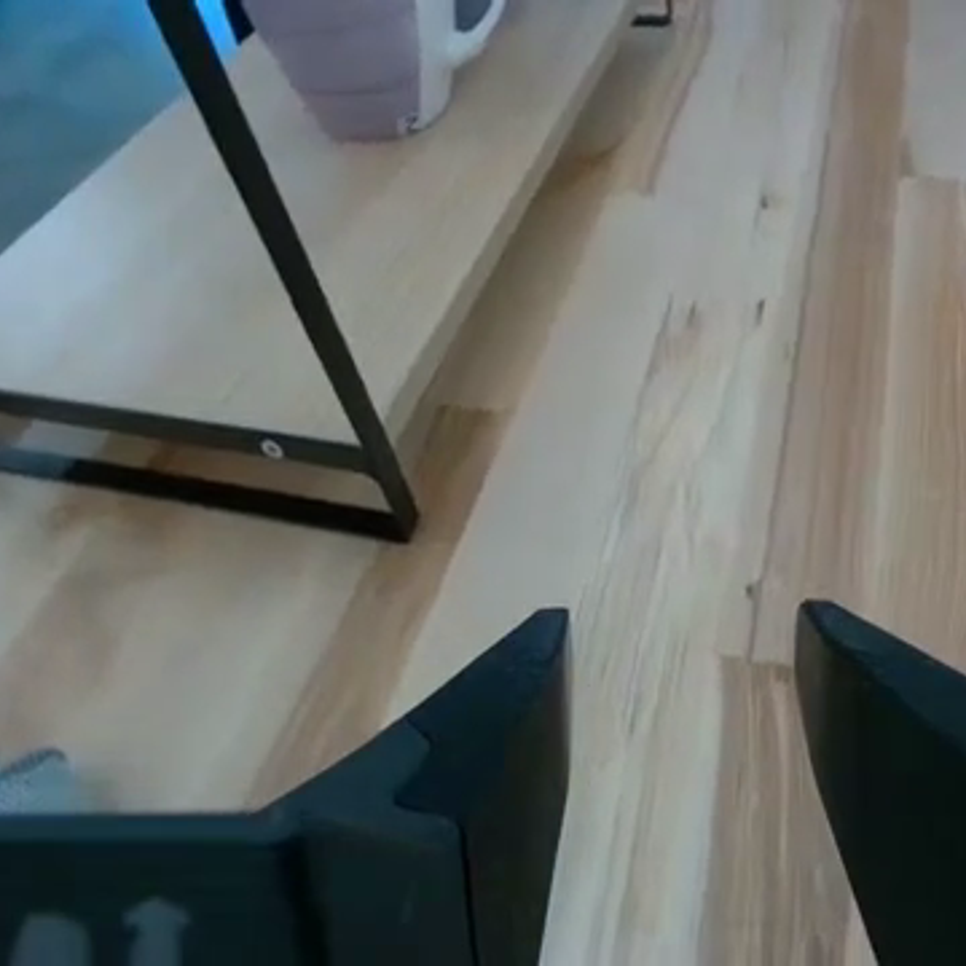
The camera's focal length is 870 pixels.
so is the handle left of the tool tip or what
Return a boolean.
true
Find the gripper displacement, left-right and up-down in the camera view, that aligns it with the thin dark bar near (189, 52). Answer in inches. Round it.
4 inches left and 3 inches up.
Is the lilac mug near (371, 55) further left than the gripper is? Return a boolean.
true
how far is the lilac mug near (371, 55) off the gripper line vertically in the hand cam
Answer in inches. Round it.
Target offset 4 inches up.
Distance the end effector must still advance to come level with the thin dark bar near (189, 52) (inches)? Round it.
The thin dark bar near (189, 52): 4 inches.
